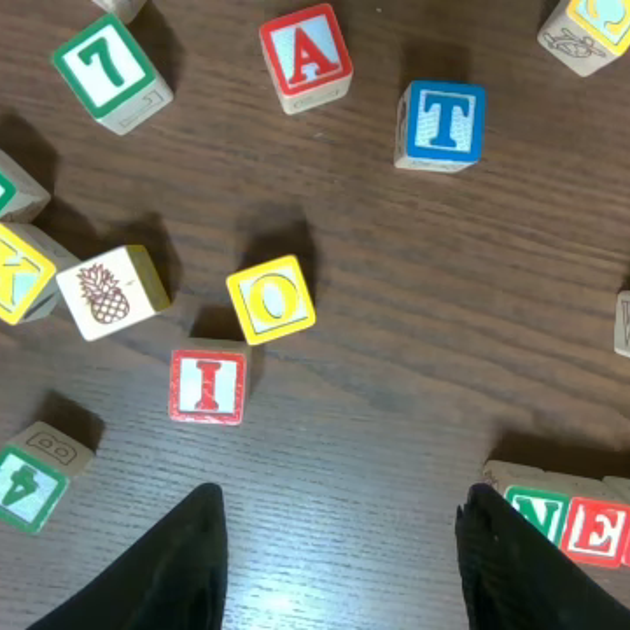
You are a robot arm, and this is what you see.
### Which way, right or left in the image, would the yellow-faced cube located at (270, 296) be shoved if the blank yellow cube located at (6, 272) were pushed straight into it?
right

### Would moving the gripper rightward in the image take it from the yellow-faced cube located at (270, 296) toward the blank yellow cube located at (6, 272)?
no

